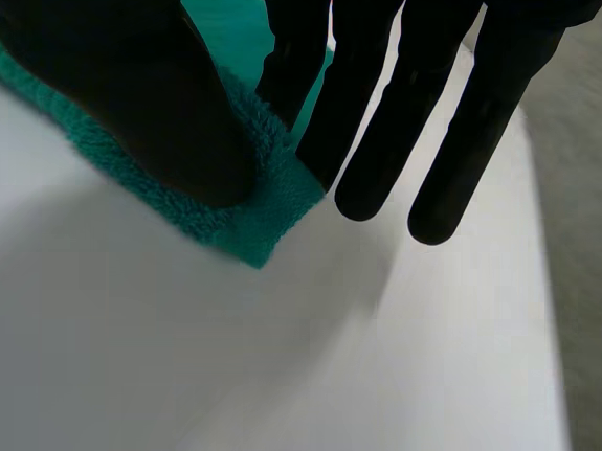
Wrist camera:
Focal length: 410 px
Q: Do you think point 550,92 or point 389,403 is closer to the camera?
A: point 389,403
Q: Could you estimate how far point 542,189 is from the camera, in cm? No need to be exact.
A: around 65 cm
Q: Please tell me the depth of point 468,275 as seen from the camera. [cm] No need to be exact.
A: around 20 cm
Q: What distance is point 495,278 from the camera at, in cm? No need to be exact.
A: around 22 cm
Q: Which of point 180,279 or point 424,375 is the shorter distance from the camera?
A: point 180,279
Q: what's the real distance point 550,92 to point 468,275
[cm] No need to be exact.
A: around 51 cm
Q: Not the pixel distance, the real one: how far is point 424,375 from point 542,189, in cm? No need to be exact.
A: around 61 cm
